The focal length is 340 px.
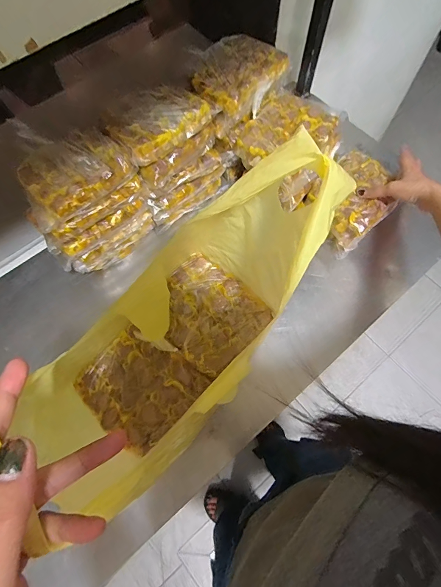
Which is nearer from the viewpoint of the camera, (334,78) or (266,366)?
(266,366)

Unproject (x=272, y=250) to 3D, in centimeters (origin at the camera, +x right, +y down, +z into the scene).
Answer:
(5.8, -4.8, 37.8)

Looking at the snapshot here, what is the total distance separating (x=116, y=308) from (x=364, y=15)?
1.16m

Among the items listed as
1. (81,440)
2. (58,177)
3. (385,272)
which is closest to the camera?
(81,440)

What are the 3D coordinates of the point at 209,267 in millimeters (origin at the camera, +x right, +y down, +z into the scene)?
(-14, -35, 452)

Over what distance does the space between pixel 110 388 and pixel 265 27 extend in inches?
28.38

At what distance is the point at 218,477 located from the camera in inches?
45.47

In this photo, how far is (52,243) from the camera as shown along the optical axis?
19.12 inches

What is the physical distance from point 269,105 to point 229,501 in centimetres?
115.7

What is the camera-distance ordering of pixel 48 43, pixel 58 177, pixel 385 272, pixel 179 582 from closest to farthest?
pixel 58 177, pixel 385 272, pixel 48 43, pixel 179 582

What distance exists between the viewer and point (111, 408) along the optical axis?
0.39 m

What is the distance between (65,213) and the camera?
0.46 metres

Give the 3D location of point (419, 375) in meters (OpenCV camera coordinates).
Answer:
(0.752, 0.309, 1.276)

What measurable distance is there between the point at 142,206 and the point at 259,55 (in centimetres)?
30.9

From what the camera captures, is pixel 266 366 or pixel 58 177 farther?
pixel 266 366

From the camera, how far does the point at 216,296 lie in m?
0.43

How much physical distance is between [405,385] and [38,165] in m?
1.35

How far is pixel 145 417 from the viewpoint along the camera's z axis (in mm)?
386

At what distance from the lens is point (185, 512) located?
115.7 centimetres

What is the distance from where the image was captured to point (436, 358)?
1.26 meters

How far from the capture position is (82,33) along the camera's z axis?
717 mm

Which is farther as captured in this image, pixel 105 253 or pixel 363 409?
pixel 363 409

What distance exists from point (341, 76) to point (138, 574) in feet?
5.73
